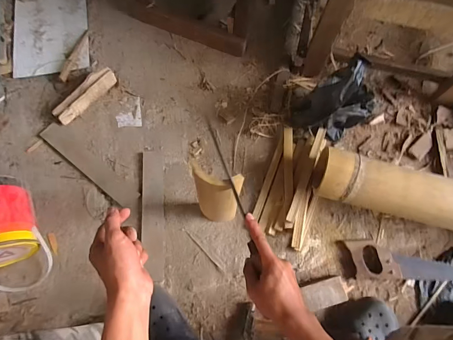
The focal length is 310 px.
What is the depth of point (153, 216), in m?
0.78
